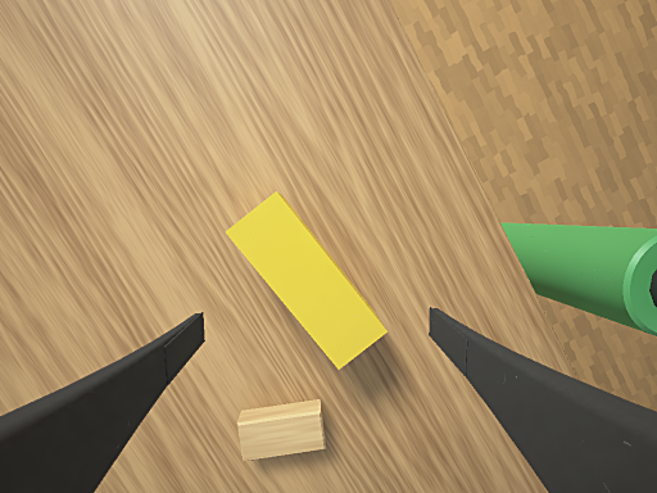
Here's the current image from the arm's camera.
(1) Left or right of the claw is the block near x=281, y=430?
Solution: Left, that's it.
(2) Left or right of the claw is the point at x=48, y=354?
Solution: Left, that's it.
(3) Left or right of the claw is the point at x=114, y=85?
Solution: Left, that's it.
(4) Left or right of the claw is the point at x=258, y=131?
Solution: Left, that's it.
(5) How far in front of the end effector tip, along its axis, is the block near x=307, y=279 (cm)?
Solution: 8.1 centimetres forward.
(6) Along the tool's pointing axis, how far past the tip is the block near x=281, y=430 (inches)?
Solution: 4.2 inches forward.
